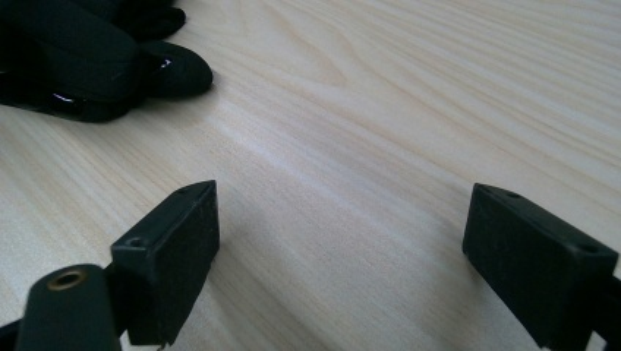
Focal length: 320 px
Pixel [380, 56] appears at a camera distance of 14.7 cm.
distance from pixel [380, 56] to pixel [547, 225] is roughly 10.6 cm
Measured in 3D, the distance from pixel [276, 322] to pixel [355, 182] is 5.3 cm.
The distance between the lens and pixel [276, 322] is 9.3 cm.
